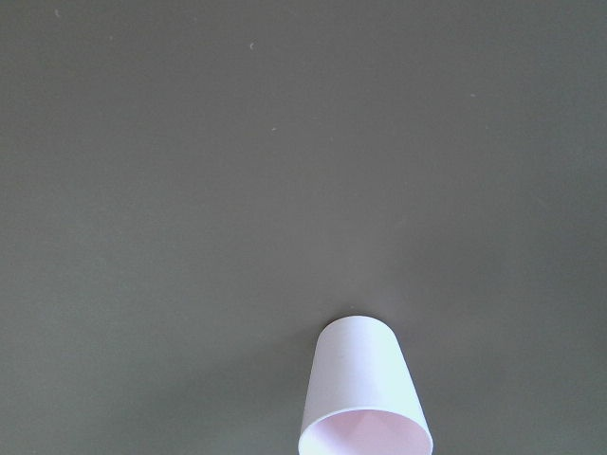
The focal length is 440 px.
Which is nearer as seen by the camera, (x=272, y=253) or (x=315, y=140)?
(x=315, y=140)

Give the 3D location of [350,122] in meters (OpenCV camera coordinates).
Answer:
(0.025, -0.058, 0.238)

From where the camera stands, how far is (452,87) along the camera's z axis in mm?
226

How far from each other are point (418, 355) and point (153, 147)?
0.772ft

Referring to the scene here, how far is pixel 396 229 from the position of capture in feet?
0.892

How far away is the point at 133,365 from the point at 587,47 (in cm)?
36.0

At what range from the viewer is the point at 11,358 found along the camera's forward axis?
347mm

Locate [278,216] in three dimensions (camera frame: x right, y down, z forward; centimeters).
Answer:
(-1.6, -0.8, 27.0)

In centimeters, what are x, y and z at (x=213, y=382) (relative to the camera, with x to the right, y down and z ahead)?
(-7.2, 12.2, 35.3)

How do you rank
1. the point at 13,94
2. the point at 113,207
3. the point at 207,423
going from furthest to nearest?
1. the point at 207,423
2. the point at 113,207
3. the point at 13,94

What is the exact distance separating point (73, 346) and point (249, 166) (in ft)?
0.687

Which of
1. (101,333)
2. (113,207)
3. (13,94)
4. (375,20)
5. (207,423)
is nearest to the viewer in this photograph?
(375,20)

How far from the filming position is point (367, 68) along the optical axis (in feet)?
0.731

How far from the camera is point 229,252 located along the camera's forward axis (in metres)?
0.285

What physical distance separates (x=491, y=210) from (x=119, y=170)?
0.723 ft

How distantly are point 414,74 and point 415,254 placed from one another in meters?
0.112

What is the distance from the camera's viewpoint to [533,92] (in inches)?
8.90

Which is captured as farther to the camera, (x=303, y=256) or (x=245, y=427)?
(x=245, y=427)

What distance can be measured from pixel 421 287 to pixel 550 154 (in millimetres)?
112

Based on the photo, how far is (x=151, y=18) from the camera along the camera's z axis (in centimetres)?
21.4

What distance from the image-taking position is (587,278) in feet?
0.938

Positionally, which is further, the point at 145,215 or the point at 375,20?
the point at 145,215

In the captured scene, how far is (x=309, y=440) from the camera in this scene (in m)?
0.268
